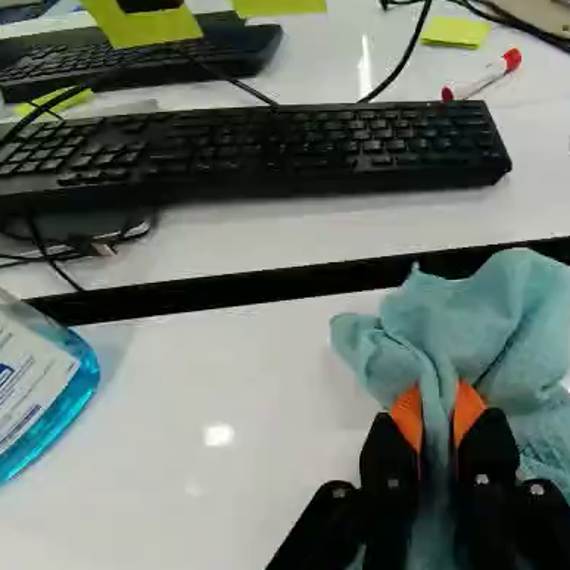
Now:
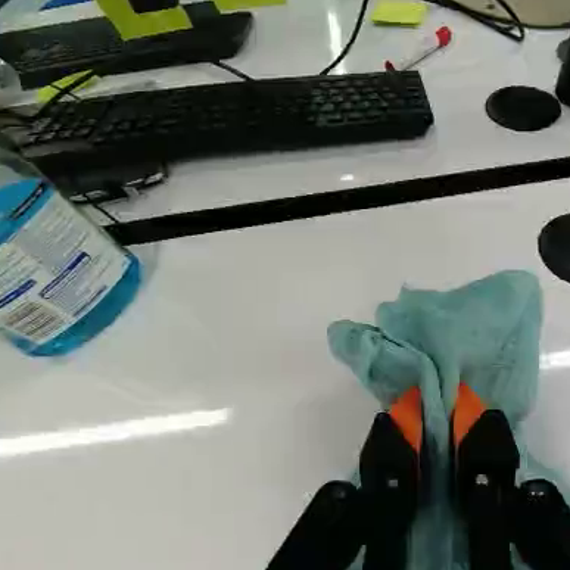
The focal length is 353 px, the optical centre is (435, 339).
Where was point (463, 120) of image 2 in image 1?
[544, 164]
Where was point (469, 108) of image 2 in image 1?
[550, 149]
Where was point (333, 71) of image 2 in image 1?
[378, 98]
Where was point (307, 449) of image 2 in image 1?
out of view
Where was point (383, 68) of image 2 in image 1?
[440, 96]
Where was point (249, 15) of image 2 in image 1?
[278, 28]
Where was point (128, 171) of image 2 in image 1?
[106, 218]
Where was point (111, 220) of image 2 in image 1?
[72, 287]
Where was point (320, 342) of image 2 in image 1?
hidden
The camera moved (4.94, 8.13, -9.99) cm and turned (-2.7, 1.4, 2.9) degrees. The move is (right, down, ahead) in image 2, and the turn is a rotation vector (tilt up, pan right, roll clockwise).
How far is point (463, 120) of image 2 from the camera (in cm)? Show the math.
Same point in image 1: (544, 164)
Lens distortion: small
Without the rotation = (544, 164) rotated by (2.7, -1.4, -2.9) degrees = (528, 139)
Parallax in x = 528 - 463 = 65 px
Pixels from centre = 528 - 435 = 93 px
Depth = (focal length * move right - pixels from centre * move ahead) / parallax = (353 * 4.94 - 93 * (-9.99)) / 65 = (1743.82 - (-929.07)) / 65 = 2672.89 / 65 = 41.1 cm
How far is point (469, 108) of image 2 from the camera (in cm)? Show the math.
Same point in image 1: (550, 149)
Lens distortion: small
Without the rotation = (550, 149) rotated by (2.7, -1.4, -2.9) degrees = (533, 123)
Parallax in x = 533 - 469 = 64 px
Pixels from centre = 533 - 435 = 98 px
Depth = (focal length * move right - pixels from centre * move ahead) / parallax = (353 * 4.94 - 98 * (-9.99)) / 64 = (1743.82 - (-979.02)) / 64 = 2722.84 / 64 = 42.5 cm
